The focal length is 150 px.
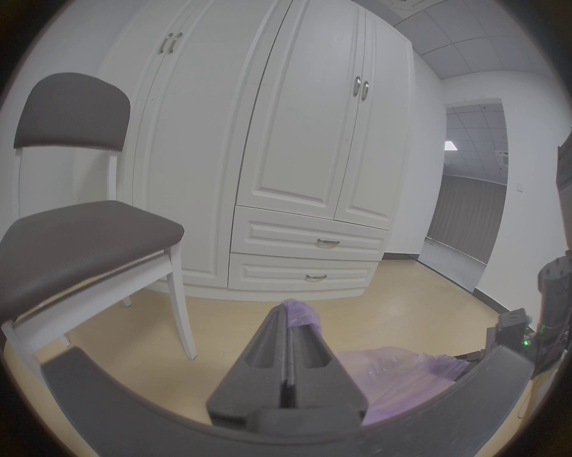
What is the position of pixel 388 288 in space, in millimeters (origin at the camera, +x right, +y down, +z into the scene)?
(794, 456, 1009)

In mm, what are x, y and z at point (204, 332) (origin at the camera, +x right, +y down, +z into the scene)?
(-301, 379, 461)

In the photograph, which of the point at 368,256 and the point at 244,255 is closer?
the point at 244,255

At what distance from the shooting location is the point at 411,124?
0.585 m

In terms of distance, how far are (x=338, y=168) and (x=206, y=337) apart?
812mm

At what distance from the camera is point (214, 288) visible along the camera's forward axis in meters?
0.614

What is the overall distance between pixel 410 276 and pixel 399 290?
472 millimetres

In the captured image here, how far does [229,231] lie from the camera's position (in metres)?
0.549

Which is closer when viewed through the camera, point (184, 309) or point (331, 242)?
point (184, 309)

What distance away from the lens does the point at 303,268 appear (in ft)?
2.234

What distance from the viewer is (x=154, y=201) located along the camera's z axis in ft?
1.454

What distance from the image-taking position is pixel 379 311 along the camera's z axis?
74.6 centimetres

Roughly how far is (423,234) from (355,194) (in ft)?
6.643

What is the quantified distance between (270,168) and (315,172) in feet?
0.560

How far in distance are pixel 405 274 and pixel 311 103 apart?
1.701 metres

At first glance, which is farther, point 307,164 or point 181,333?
point 307,164

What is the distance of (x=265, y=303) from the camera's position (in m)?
0.698

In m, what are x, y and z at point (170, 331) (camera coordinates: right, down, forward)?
(-0.416, 0.370, 0.410)

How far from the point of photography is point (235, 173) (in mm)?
490

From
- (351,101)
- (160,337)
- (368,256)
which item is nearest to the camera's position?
(160,337)

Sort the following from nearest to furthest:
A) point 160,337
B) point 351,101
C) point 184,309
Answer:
point 184,309 → point 160,337 → point 351,101

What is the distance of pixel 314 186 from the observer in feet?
1.886

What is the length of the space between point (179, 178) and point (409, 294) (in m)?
1.585
